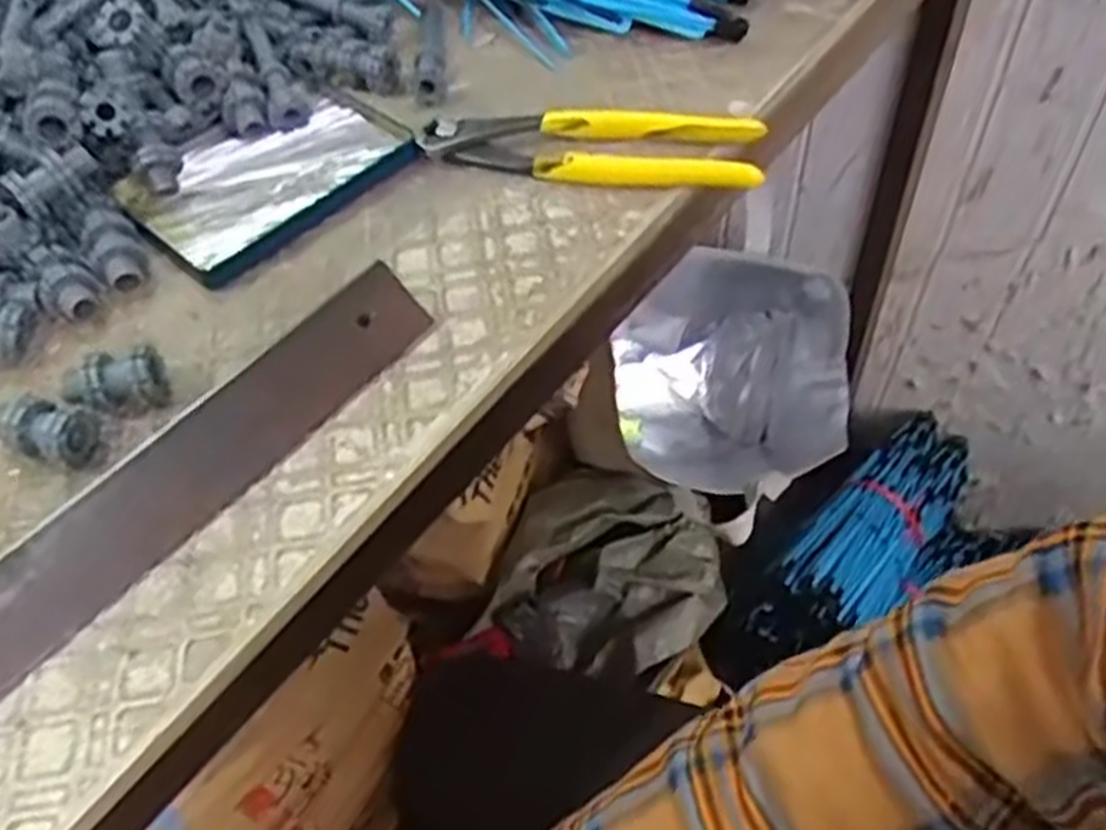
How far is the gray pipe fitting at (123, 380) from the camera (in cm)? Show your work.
Endpoints: (61, 392), (167, 374)
True size ≈ 4.4 cm
Size in pixels = sqrt((167 - 61)^2 + (392 - 374)^2) = 108 px
Focal length ≈ 950 px
Distance from the camera = focal length * true size / size in pixels = 950 * 4.4 / 108 = 38.7 cm
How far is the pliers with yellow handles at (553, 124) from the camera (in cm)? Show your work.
Endpoints: (334, 102), (766, 130)
True size ≈ 21.4 cm
Size in pixels = sqrt((766 - 334)^2 + (130 - 102)^2) = 433 px
Distance from the camera = focal length * true size / size in pixels = 950 * 21.4 / 433 = 47.0 cm
